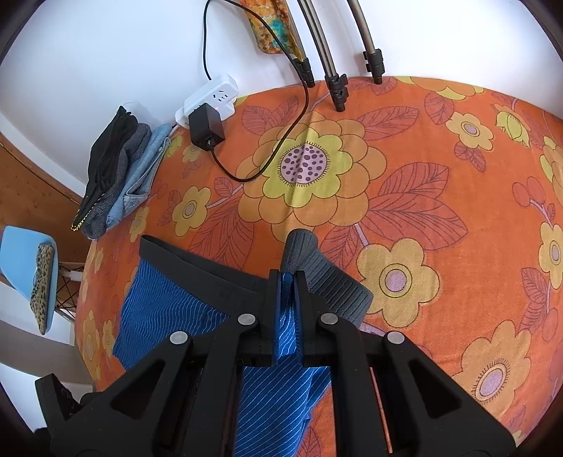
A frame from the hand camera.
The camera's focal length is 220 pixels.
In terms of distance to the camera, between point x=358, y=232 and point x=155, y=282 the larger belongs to point x=155, y=282.
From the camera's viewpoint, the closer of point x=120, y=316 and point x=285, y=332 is point x=285, y=332.
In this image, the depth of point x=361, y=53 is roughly 9.0 in.
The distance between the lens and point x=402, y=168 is 7.3 in.
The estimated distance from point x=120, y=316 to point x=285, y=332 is 11.2 in.
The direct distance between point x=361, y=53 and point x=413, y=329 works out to 13.4 in.
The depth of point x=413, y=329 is 5.0 in.
